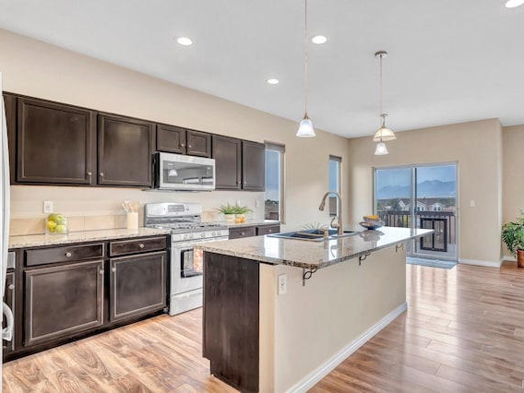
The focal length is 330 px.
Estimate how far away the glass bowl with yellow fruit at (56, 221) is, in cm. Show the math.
Endpoints: (45, 223), (66, 223)
Actual span ≈ 19.1 cm
Span in the image = 66 − 45 = 21 px
Distance from the camera = focal length × actual span / span in the image = 330 × 19.1 / 21 = 300.1 cm
